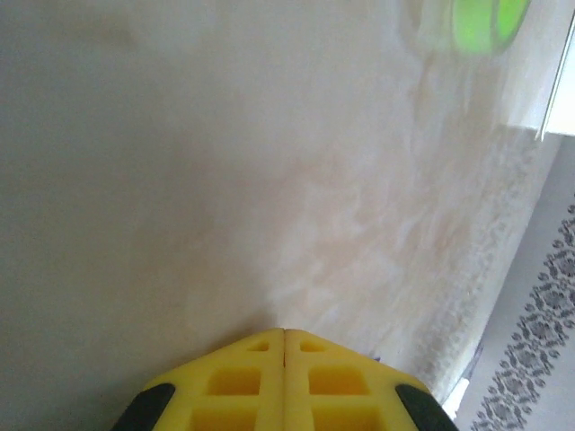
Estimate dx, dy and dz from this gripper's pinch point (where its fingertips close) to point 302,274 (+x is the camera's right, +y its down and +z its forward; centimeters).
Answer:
(0.5, -1.8, 0.7)

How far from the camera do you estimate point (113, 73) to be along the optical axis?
0.048 metres

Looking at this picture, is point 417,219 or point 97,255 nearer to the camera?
point 97,255

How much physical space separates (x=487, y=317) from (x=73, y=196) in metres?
0.629

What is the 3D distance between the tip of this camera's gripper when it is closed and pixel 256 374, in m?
0.023

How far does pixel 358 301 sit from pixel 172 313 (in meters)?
0.086

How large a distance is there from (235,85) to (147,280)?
1.50 inches

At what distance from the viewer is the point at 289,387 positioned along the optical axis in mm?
64

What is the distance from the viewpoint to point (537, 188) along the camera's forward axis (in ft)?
1.512

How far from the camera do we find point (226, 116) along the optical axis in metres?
0.064

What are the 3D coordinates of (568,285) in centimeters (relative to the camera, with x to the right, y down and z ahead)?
(45.8, 10.6, 55.9)

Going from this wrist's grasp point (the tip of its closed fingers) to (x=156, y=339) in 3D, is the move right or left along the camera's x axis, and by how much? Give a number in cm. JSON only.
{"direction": "left", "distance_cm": 2.5}

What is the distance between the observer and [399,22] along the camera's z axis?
0.094 metres

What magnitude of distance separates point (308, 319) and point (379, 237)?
0.042 m

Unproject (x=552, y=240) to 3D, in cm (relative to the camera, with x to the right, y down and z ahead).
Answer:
(43.8, 3.5, 56.4)

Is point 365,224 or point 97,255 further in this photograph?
point 365,224

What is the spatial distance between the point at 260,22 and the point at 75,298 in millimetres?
55

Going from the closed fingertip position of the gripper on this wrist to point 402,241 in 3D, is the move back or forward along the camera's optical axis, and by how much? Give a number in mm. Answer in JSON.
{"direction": "forward", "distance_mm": 57}

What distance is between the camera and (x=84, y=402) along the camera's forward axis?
0.062 m

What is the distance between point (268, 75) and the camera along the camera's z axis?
2.65 inches

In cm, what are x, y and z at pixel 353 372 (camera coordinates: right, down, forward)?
(1.5, 3.1, 7.1)

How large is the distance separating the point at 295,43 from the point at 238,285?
5.3 cm

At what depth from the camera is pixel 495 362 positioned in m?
0.641

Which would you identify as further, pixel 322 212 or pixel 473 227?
pixel 473 227

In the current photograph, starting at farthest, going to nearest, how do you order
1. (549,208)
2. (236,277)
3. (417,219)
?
(549,208) → (417,219) → (236,277)

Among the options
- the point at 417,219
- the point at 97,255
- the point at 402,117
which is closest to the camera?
the point at 97,255

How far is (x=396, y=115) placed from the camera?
11.0 cm
